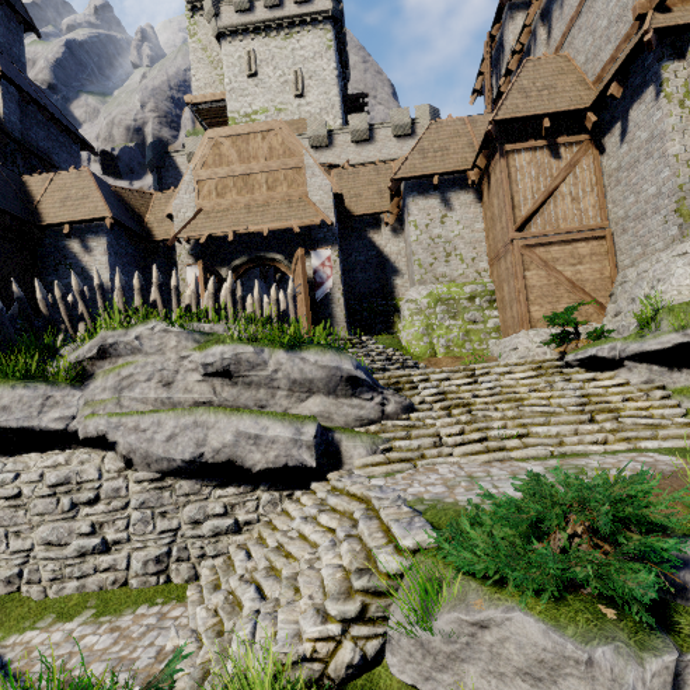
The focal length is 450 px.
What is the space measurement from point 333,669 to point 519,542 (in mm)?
2339

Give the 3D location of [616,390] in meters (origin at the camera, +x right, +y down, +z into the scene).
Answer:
(6.27, 1.08, 10.09)

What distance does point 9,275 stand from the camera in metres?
17.2

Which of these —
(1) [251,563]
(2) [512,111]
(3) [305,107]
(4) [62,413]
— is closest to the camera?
(1) [251,563]

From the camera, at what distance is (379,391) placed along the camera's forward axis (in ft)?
33.6

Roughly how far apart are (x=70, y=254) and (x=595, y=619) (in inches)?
825

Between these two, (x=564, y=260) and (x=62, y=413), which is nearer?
(x=62, y=413)

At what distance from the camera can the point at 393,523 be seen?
519 cm

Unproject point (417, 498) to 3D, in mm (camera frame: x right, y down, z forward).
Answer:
(1061, 2254, 6377)

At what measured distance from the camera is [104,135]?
8156 cm

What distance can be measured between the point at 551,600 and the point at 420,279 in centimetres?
1491

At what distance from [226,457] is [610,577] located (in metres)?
7.10

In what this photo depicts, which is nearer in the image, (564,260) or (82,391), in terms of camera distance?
(82,391)

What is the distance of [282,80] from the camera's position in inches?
1584

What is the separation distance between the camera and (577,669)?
9.02 feet

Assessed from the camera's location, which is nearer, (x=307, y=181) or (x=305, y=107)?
(x=307, y=181)

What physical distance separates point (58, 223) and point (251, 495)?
49.7 ft

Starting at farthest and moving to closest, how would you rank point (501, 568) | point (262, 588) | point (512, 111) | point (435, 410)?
point (512, 111) → point (435, 410) → point (262, 588) → point (501, 568)

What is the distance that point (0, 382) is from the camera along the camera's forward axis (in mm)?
9695

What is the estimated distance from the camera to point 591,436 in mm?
8875

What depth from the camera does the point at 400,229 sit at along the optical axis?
20.5 m

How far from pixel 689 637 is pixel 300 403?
763 centimetres

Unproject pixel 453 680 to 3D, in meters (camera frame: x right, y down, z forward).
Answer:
(0.89, 2.74, 3.46)
